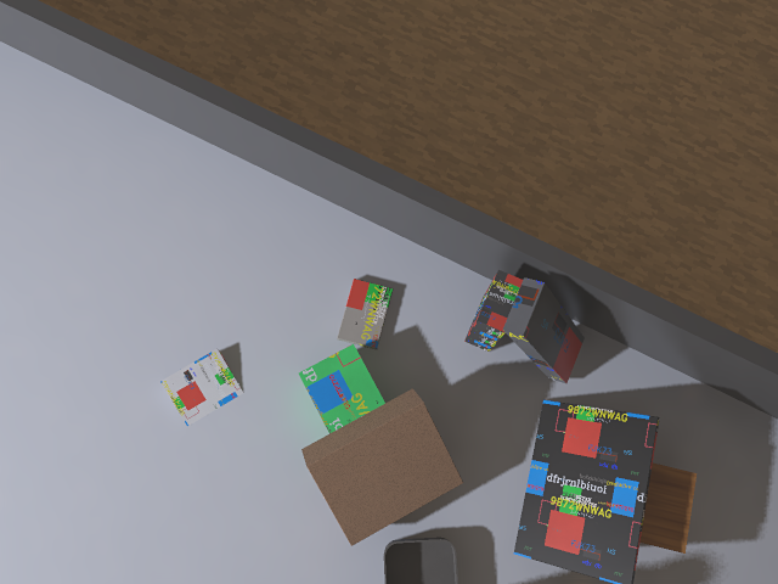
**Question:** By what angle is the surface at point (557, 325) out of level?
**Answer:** Approximately 60°

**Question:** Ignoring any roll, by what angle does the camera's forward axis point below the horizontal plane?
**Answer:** Approximately 77°

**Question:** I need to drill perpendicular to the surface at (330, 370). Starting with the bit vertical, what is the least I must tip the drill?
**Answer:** Approximately 0°

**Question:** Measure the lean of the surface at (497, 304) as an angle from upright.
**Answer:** Approximately 90°

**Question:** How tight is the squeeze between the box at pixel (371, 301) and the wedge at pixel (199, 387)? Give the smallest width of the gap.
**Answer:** Approximately 12.2 centimetres

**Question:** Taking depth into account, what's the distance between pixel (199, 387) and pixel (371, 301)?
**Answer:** Approximately 21.7 centimetres

